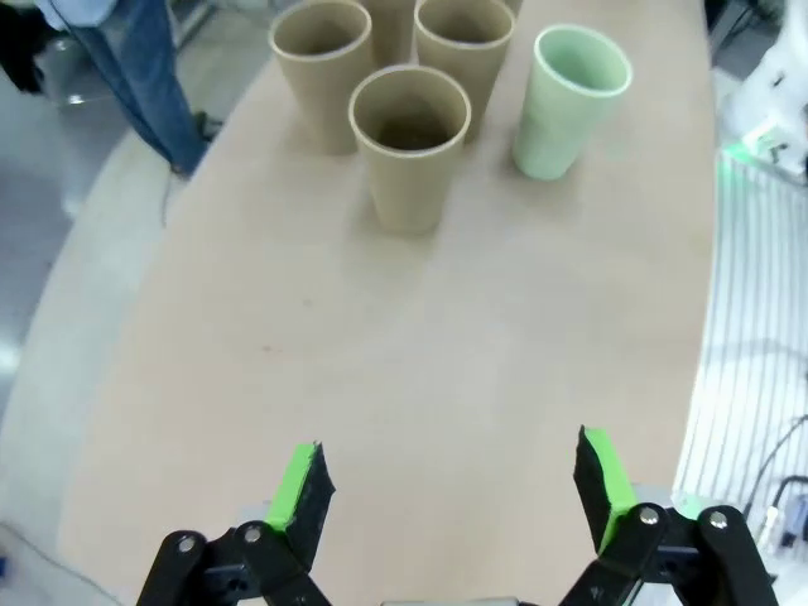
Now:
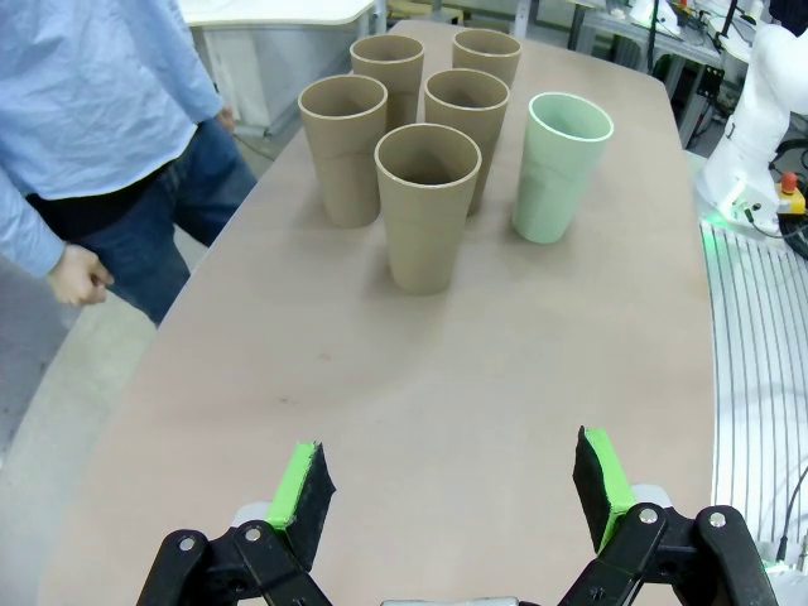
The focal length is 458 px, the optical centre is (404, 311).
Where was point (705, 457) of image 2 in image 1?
[677, 431]
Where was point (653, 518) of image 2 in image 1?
on the gripper
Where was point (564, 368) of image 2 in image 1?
[549, 325]
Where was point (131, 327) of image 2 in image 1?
[133, 216]
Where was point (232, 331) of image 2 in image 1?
[216, 274]
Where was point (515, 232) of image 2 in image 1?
[515, 166]
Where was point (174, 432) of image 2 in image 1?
[166, 381]
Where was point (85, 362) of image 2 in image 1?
[89, 256]
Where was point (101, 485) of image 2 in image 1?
[104, 434]
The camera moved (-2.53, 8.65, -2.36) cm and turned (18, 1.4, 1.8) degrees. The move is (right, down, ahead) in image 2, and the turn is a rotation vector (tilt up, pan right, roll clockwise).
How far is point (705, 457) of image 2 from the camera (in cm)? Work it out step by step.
In image 1: (677, 431)
Lens distortion: too large to triangulate
Depth ≈ 37.5 cm
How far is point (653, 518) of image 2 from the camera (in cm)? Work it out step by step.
In image 1: it moves with the camera, so can't triangulate
Depth ≈ 8.2 cm
